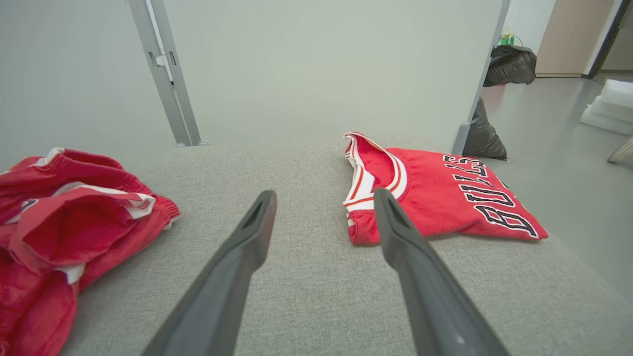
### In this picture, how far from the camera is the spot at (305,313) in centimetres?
19.1

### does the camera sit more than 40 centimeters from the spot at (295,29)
Yes.

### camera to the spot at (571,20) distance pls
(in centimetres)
244.0

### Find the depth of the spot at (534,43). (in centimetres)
252.5

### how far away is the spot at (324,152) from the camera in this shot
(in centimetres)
42.0

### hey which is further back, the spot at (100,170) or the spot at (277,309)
spot at (100,170)

